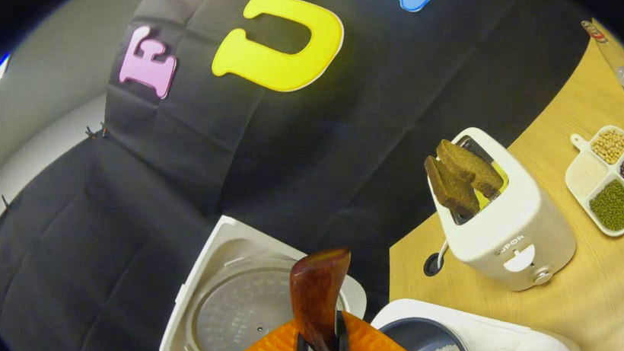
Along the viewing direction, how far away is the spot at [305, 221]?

83.2 cm

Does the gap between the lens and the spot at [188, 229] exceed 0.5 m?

yes

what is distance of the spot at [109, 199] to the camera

78.4 cm

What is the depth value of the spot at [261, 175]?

77.4 cm

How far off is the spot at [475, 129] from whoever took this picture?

32.0 cm

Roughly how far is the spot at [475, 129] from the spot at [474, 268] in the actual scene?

24.1 cm

